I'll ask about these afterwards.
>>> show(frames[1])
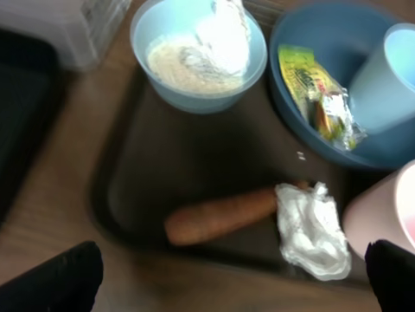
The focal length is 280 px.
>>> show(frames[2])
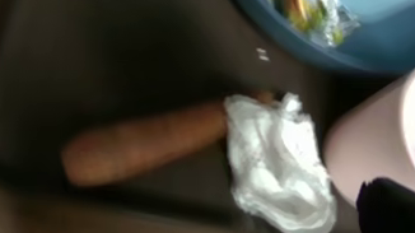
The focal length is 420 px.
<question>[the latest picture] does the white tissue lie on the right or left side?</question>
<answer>Right.</answer>
